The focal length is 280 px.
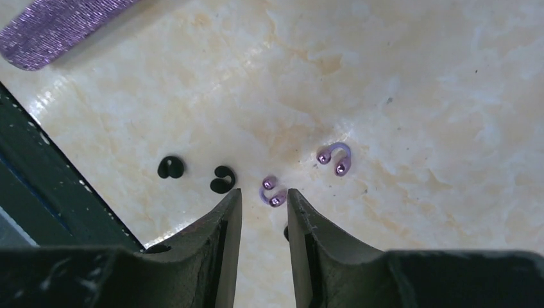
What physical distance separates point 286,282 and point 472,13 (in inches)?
11.56

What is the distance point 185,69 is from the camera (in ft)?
0.805

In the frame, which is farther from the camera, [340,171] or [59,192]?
[59,192]

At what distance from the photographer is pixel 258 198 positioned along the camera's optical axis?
27.6cm

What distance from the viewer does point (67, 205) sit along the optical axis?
1.032ft

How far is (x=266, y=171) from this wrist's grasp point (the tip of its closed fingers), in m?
0.116

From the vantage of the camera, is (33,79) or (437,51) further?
(33,79)

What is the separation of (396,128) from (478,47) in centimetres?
8.2

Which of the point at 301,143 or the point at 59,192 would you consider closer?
the point at 301,143

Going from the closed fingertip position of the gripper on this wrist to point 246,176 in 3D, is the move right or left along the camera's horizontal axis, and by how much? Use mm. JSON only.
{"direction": "left", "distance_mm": 21}

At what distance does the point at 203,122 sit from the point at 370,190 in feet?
0.549

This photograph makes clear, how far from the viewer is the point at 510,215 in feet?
0.795

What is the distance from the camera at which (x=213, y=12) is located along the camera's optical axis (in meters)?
0.227

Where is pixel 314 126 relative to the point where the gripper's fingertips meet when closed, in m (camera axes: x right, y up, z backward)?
(0.041, 0.046, -0.095)

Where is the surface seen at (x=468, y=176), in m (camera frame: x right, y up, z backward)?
(0.170, -0.018, -0.237)

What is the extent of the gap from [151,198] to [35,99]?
0.501ft

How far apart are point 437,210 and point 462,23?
0.155m

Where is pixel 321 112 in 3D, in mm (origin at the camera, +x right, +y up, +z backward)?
(43, 37, -239)

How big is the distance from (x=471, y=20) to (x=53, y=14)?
1.034ft

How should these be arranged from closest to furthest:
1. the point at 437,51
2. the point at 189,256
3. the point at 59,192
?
the point at 189,256, the point at 437,51, the point at 59,192

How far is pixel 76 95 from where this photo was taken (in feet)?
0.888

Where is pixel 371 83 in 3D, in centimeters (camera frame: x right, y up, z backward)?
(8.1, 5.9, -22.5)

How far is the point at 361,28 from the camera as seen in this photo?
8.40 inches

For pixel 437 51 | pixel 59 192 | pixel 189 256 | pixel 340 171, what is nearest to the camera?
pixel 189 256

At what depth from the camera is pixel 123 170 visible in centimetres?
29.0

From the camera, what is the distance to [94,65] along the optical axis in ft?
0.844

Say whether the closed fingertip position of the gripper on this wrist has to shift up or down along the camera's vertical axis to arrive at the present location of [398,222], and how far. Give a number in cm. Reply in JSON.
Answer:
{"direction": "down", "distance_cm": 4.2}
